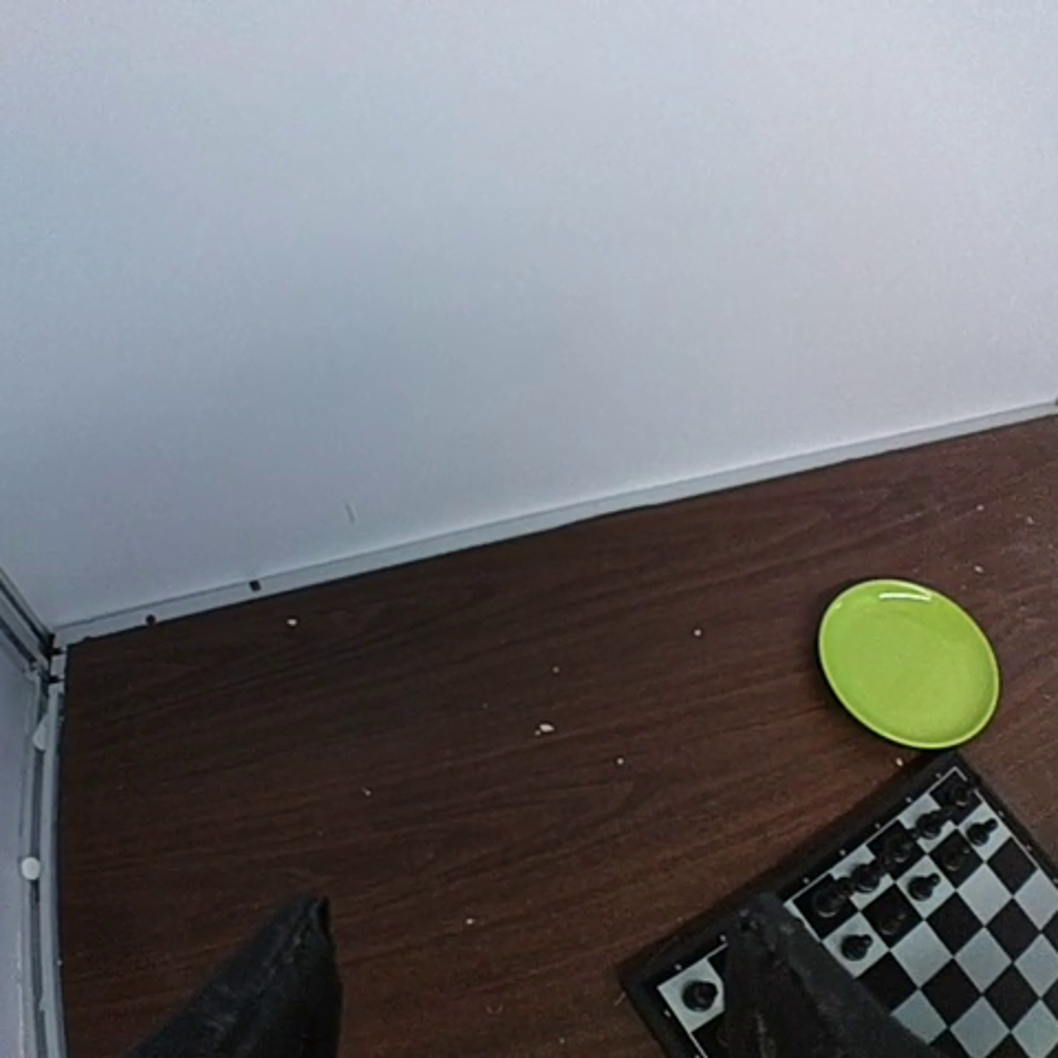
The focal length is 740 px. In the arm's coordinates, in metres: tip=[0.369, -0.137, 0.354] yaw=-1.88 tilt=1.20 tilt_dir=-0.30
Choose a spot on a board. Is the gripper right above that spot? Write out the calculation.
Board: at (977, 946)
Where the gripper would land: below the picture
Error right in the picture ≈ 0.266 m
Error up in the picture ≈ 0.049 m
Picture right, in the arm's axes = (cos(yaw), sin(yaw)) = (cos(-1.88), sin(-1.88)) = (-0.304, -0.953)
Picture up, in the arm's axes = (-sin(yaw), cos(yaw)) = (0.953, -0.304)
Move = error right × picture right + error up × picture up = 0.266 × (-0.304, -0.953) + 0.049 × (0.953, -0.304) = (-0.034, -0.268) m
New position = tip + move = (0.369, -0.137) + (-0.034, -0.268) = (0.335, -0.405) m
Length of the move = √((-0.034)² + (-0.268)²) = 0.270 m
Lined up (within 0.02 m)? 0.270 ≥ 0.02, so no
